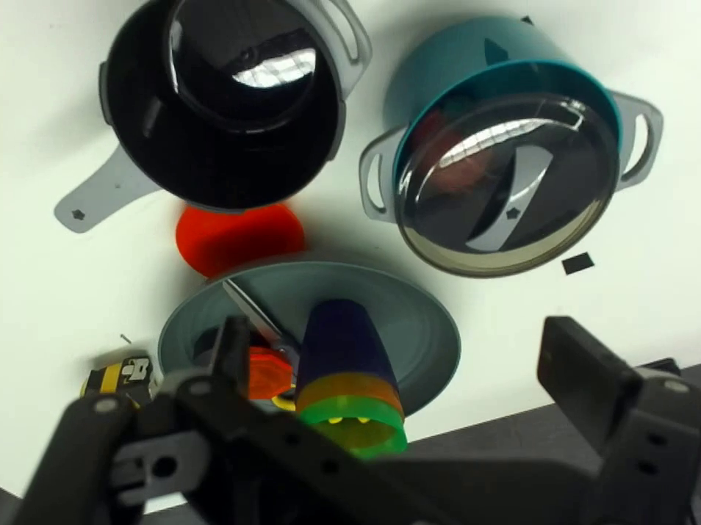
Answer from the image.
Query: Sliding the camera sideways to centre the black pot at (231, 140), which way should it move, right or left?
A: right B: left
Result: B
Query: Would the test x > width / 2 evaluate to true for the black pot at (231, 140)?
A: no B: yes
Result: A
